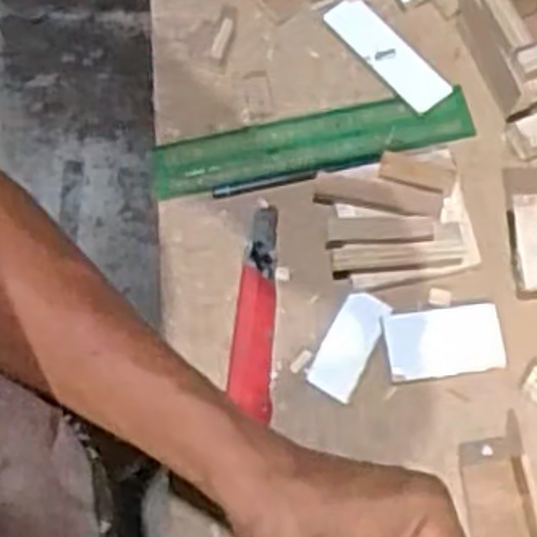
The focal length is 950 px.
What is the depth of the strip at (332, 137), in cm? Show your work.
Opposite edges: (153, 176), (469, 113)
True size ≈ 25.6 cm
Size in the image = √((469 − 153)² + (176 − 113)²) = 322 px
Depth = focal length × true size / size in the image = 950 × 25.6 / 322 = 75.5 cm
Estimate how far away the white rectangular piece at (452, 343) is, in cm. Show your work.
Opposite edges: (385, 350), (502, 334)
True size ≈ 8.6 cm
Size in the image = √((502 − 385)² + (350 − 334)²) = 118 px
Depth = focal length × true size / size in the image = 950 × 8.6 / 118 = 69.2 cm
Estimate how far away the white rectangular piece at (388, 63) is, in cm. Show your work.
Opposite edges: (334, 4), (438, 104)
True size ≈ 11.7 cm
Size in the image = √((438 − 334)² + (104 − 4)²) = 144 px
Depth = focal length × true size / size in the image = 950 × 11.7 / 144 = 77.2 cm
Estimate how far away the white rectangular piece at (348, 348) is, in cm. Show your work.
Opposite edges: (372, 295), (323, 394)
True size ≈ 8.0 cm
Size in the image = √((372 − 323)² + (394 − 295)²) = 110 px
Depth = focal length × true size / size in the image = 950 × 8.0 / 110 = 69.1 cm
